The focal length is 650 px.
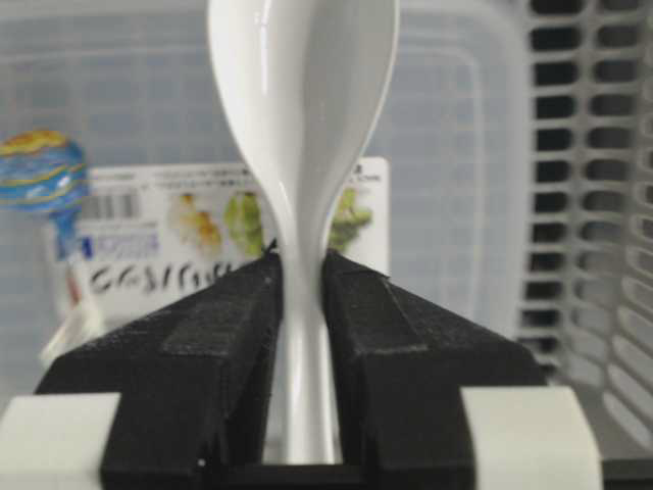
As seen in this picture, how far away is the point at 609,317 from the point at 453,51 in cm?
16.5

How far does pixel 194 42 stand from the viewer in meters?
0.201

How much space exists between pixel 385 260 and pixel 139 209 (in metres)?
0.084

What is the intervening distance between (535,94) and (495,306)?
10.9 centimetres

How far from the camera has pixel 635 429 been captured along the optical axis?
29.1cm

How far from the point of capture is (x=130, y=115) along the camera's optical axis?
20.7 centimetres

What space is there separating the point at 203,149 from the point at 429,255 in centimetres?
8.4

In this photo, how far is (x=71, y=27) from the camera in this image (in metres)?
0.198

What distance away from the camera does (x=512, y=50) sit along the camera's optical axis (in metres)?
0.204

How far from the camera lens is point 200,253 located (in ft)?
0.721

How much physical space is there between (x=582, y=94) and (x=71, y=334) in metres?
0.230

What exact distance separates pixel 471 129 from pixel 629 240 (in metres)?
0.121

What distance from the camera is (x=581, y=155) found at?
29.2 cm

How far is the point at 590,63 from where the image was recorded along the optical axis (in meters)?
0.281

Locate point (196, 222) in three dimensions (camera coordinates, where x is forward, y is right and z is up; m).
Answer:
(0.217, -0.039, 0.006)

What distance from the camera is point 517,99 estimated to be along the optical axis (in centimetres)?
20.9

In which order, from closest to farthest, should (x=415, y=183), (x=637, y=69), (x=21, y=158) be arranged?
(x=21, y=158), (x=415, y=183), (x=637, y=69)

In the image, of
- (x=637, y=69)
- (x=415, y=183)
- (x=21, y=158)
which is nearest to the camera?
(x=21, y=158)

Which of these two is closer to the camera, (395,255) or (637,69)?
(395,255)

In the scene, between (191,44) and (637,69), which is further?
(637,69)

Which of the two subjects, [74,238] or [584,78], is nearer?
[74,238]

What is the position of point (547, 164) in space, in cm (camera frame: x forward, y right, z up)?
(29.6, 10.6, 3.5)

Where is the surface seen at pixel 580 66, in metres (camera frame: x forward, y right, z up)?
(0.282, 0.116, 0.076)
